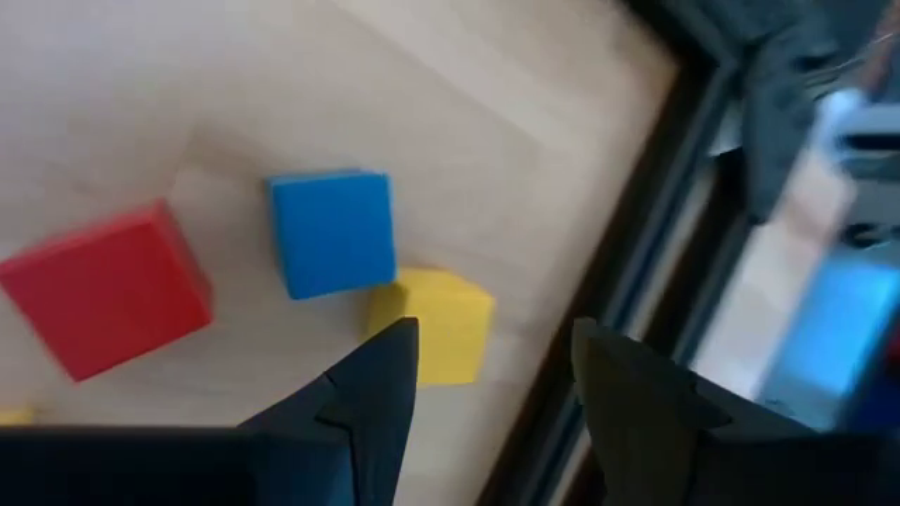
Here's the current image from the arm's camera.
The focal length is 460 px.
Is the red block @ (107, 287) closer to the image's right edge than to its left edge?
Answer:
No
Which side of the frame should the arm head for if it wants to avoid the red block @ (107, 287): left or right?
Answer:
Right
